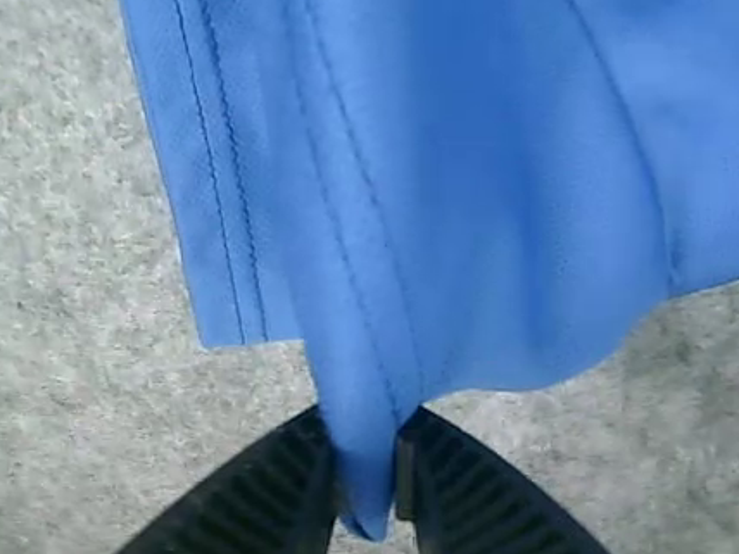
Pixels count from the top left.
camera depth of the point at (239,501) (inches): 4.1
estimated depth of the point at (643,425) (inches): 8.6
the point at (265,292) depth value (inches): 8.2
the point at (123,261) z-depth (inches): 8.1
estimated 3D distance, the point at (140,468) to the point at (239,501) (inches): 5.5
